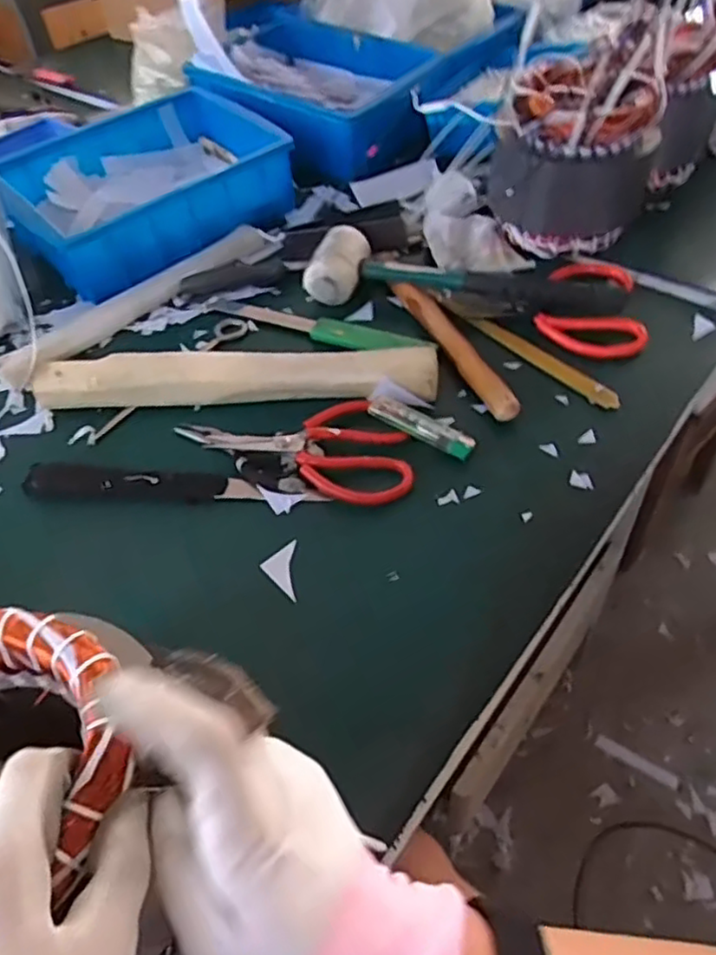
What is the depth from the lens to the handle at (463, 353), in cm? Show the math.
Opposite edges: (404, 283), (514, 418)
Actual size parallel to the image plane ≈ 15.1 cm
Apparent size = √((514 - 404)² + (418 - 283)²) = 174 px
Focal length ≈ 690 px
Distance = focal length · actual size / apparent size = 690 · 15.1 / 174 = 59.9 cm
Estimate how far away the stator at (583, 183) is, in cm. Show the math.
Opposite edges: (487, 183), (648, 183)
Actual size parallel to the image plane ≈ 14.8 cm
Apparent size = 648 - 487 = 161 px
Distance = focal length · actual size / apparent size = 690 · 14.8 / 161 = 63.4 cm
